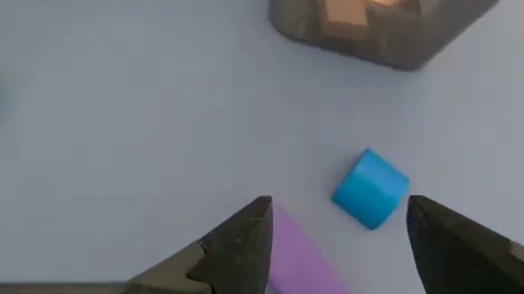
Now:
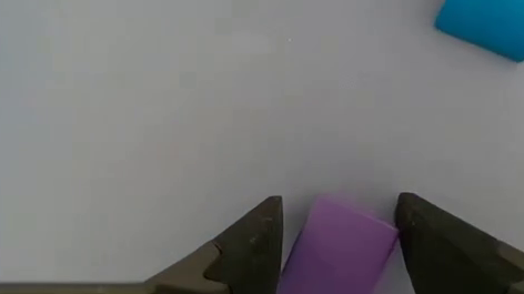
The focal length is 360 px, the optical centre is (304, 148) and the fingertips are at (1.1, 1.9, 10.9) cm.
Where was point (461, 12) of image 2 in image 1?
[346, 196]
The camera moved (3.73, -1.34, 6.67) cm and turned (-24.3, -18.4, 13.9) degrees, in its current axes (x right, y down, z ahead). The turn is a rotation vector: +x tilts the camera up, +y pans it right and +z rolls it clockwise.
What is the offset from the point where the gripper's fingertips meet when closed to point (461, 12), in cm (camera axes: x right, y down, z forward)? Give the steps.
Same point in image 1: (346, 196)
Lens distortion: too large to triangulate
Depth ≈ 10.1 cm
Right of the camera = (x - centre x) · depth / focal length = (461 - 304) · 10.1 / 360 = 4.4 cm
Down from the camera = (y - centre y) · depth / focal length = (12 - 148) · 10.1 / 360 = -3.8 cm
Offset = (right, down, depth) - fingertips = (4.4, -3.8, 10.1) - (1.1, 1.9, 10.9) = (3.3, -5.7, -0.8) cm
Between the fingers? no
